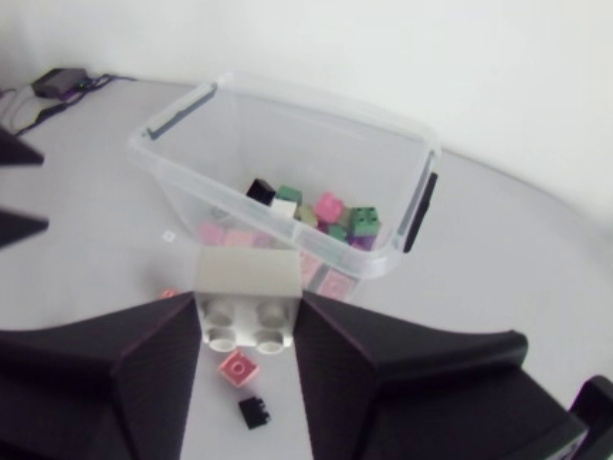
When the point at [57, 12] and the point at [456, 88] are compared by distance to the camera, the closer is the point at [456, 88].
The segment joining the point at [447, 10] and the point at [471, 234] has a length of 14 inches.
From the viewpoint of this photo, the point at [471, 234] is 18 inches away.
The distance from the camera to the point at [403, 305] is 15 inches.
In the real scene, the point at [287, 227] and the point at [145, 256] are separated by 11 inches, point to point.
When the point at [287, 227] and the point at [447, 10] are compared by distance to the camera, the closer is the point at [287, 227].
